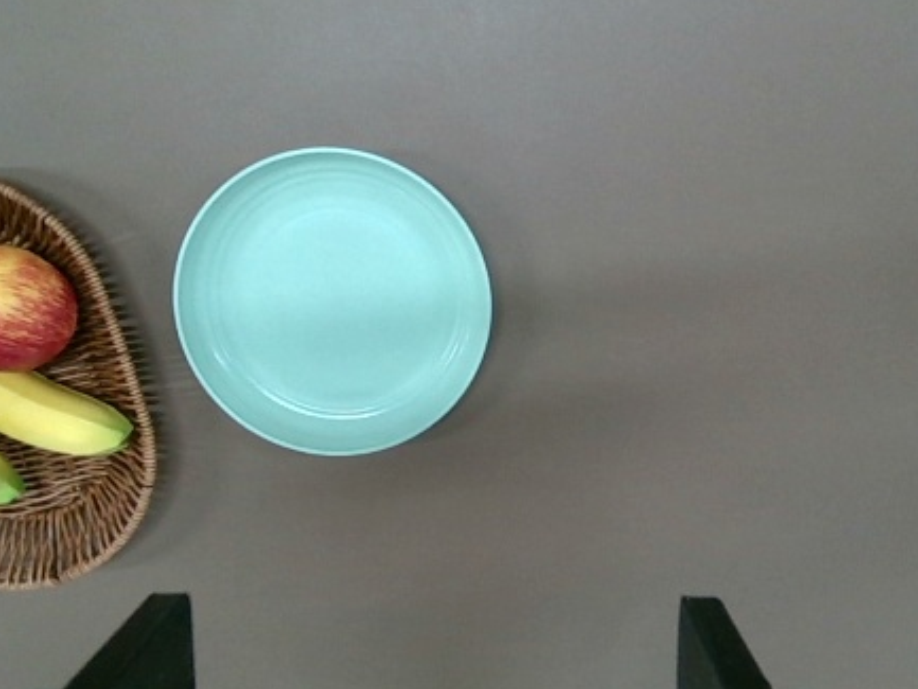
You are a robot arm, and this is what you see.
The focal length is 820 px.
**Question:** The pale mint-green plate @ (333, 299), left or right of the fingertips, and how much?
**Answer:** 9.1 centimetres left

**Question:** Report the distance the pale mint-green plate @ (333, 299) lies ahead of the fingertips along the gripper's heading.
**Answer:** 37.3 centimetres

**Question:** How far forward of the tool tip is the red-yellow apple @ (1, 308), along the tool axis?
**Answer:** 29.9 centimetres

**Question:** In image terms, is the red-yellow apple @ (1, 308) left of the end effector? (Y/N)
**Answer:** Y

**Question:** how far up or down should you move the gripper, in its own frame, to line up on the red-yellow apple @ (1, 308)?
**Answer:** 3.4 centimetres up

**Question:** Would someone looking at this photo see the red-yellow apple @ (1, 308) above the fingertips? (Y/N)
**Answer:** Y

